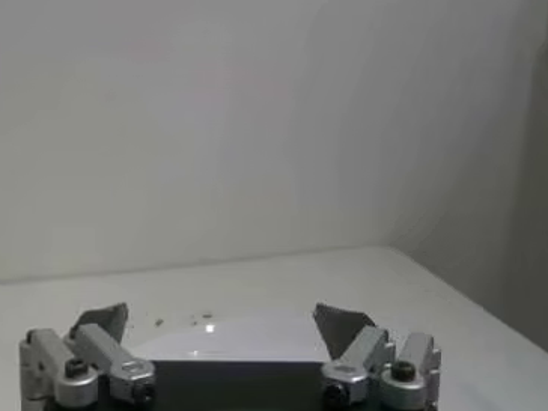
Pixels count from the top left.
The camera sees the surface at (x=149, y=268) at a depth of 66.8 cm.
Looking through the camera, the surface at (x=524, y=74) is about 77.0 cm away.
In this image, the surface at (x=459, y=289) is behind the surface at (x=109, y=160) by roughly 22.6 cm.
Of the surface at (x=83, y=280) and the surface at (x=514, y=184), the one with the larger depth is the surface at (x=514, y=184).
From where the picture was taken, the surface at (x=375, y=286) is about 61.6 cm away.
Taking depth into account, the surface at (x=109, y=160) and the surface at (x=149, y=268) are 15.9 cm apart.
